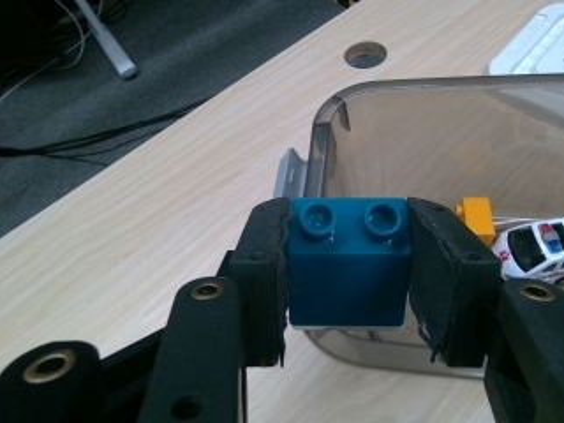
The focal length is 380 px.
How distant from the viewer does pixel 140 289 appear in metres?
0.338

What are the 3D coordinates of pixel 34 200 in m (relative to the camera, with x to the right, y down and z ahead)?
(-0.814, -0.038, 1.333)

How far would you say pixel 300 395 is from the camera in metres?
0.265

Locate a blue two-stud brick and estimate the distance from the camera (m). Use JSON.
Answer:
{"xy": [348, 265], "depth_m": 0.101}

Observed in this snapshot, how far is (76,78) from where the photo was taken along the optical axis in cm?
166.6

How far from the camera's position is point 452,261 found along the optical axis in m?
0.075

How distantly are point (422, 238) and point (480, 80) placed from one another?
0.170 meters

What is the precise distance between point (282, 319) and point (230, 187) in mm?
302

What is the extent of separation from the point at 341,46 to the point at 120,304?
1.208ft

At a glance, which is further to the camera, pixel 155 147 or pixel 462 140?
pixel 155 147

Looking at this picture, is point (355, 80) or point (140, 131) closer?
point (355, 80)

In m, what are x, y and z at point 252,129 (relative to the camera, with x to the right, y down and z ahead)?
(-0.030, -0.088, 0.414)

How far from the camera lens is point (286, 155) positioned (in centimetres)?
23.8

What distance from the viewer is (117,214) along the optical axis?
0.389 metres

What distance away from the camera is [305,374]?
0.272 meters

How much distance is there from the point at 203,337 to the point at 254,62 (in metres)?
1.560

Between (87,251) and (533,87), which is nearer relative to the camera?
(533,87)

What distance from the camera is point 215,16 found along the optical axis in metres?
1.729
